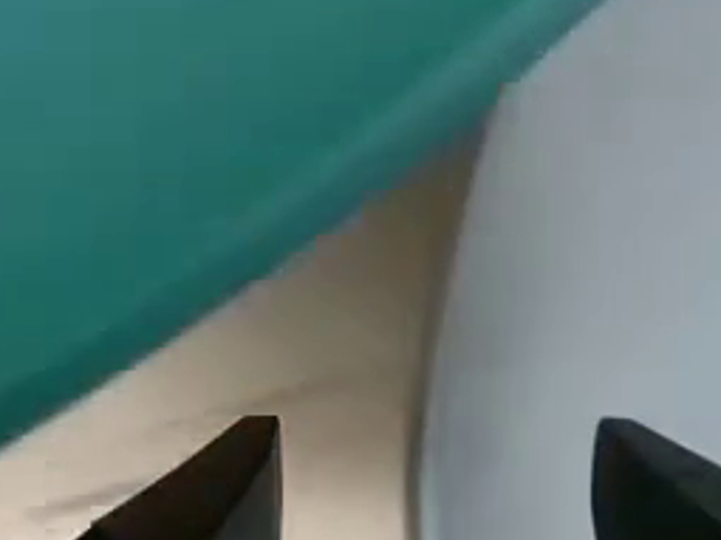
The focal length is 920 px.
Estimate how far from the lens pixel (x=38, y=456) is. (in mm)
Somewhere near 128 mm.
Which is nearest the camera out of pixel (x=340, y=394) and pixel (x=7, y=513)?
Going with pixel (x=7, y=513).
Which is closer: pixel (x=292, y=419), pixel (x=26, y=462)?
Pixel (x=26, y=462) sits closer.
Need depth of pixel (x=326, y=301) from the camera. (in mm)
Looks like 147 mm.
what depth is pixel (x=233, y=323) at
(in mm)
That's 139 mm.
